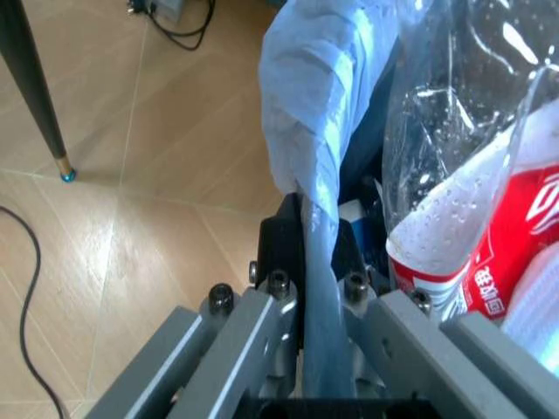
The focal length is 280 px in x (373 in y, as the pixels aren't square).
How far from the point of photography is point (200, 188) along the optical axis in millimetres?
859

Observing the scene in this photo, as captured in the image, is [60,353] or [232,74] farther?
[232,74]

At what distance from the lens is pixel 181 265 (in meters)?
0.80

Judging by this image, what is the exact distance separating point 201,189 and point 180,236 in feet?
0.39

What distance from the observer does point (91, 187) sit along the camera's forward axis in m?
0.77

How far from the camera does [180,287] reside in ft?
2.60

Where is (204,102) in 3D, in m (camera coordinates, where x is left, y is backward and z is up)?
(0.235, -0.908, 0.256)

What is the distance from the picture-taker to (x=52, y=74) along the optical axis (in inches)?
30.81

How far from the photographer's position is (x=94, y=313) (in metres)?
0.72

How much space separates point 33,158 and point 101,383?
466 mm

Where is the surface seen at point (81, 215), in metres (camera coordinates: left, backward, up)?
(0.518, -0.748, -0.009)

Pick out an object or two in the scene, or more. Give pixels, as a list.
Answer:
- red-labelled bottle [488, 236]

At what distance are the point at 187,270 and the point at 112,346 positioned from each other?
0.23m

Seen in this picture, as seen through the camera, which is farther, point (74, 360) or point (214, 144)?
point (214, 144)

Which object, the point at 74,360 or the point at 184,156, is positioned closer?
the point at 74,360

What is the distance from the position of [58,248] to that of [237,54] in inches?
26.67

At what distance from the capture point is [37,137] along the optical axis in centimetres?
74.6

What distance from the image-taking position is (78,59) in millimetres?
809
